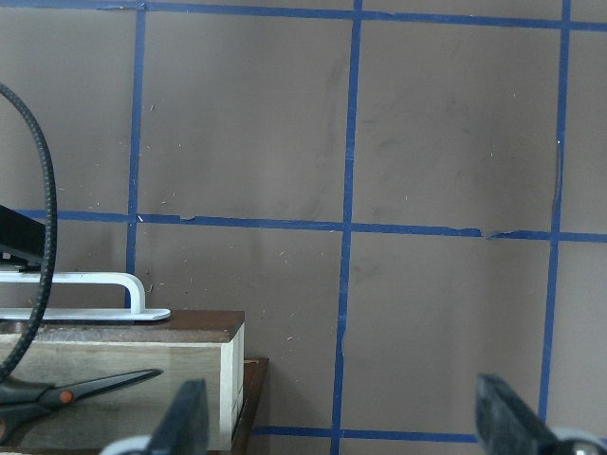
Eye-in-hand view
Before grasping, in my camera's picture, do I need to go up or down to point straight at the scissors @ (26, 402)?
Answer: Down
Which way to the scissors @ (26, 402) from the tool tip, left or right?
Answer: Left
Give the along-axis distance from the fingertip plane to the scissors @ (26, 402).
Answer: 14.1 centimeters
